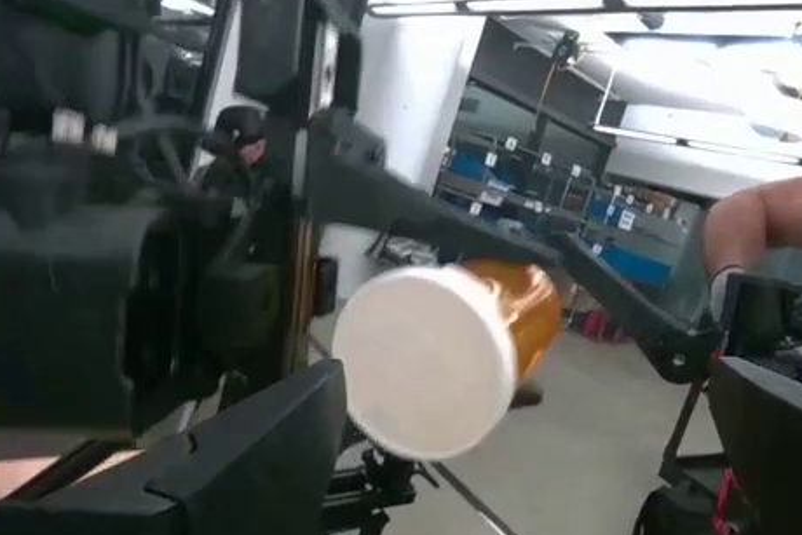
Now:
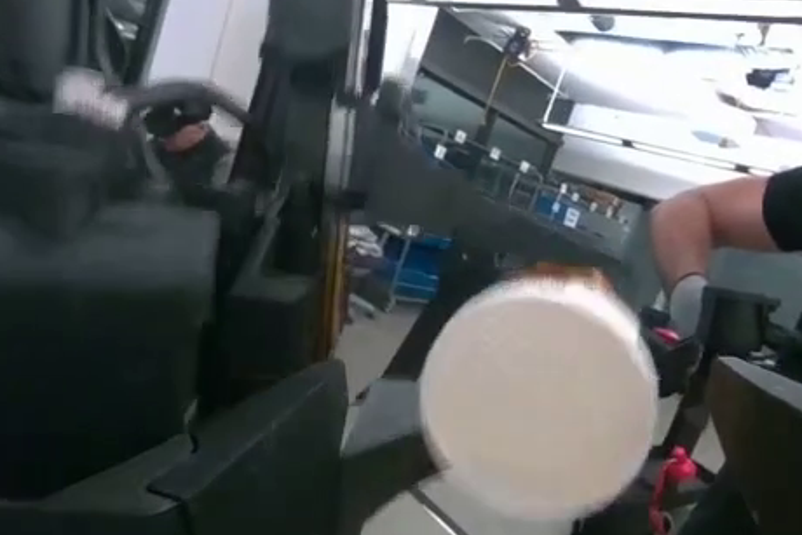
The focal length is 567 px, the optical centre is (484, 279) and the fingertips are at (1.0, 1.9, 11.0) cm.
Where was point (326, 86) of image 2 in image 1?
[288, 113]
